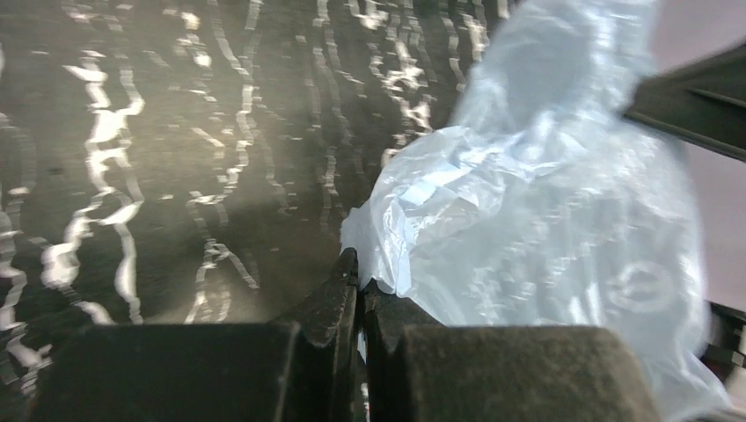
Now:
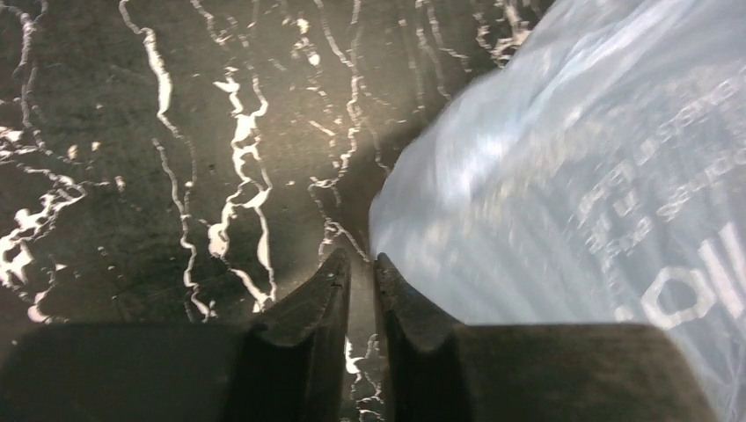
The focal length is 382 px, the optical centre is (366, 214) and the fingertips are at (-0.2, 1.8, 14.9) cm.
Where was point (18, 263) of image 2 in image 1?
out of view
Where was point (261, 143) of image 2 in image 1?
[132, 147]
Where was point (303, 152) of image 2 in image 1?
[184, 162]
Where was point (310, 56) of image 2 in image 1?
[197, 56]
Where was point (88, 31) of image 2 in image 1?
out of view
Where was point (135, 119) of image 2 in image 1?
out of view
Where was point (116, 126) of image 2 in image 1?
out of view
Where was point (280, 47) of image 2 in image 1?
[160, 40]
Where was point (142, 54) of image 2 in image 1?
out of view
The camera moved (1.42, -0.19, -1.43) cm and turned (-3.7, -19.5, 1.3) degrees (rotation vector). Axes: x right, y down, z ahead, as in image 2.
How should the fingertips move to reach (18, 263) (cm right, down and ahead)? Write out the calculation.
Match in image 1: out of view, so can't triangulate
Depth ≈ 20.6 cm
Right of the camera ≈ -19.1 cm
Down from the camera ≈ 2.7 cm
Offset = (right, down, depth) − fingertips = (-19.1, 2.7, 20.6) − (-0.2, 1.8, 14.9) = (-18.9, 0.9, 5.7) cm
Would the fingertips close on that exact spot? no
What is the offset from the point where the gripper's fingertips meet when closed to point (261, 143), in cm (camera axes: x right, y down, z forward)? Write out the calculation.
Match in image 1: (132, 147)
Lens distortion: small, but there's too little parallax to triangulate reliably
Depth ≈ 24.0 cm
Right of the camera = (x − centre x) × depth ÷ focal length = (261 − 366) × 24.0 ÷ 382 = -6.6 cm
Down from the camera = (y − centre y) × depth ÷ focal length = (143 − 214) × 24.0 ÷ 382 = -4.5 cm
Offset = (right, down, depth) − fingertips = (-6.6, -4.5, 24.0) − (-0.2, 1.8, 14.9) = (-6.4, -6.3, 9.1) cm
Would the fingertips close on that exact spot? no
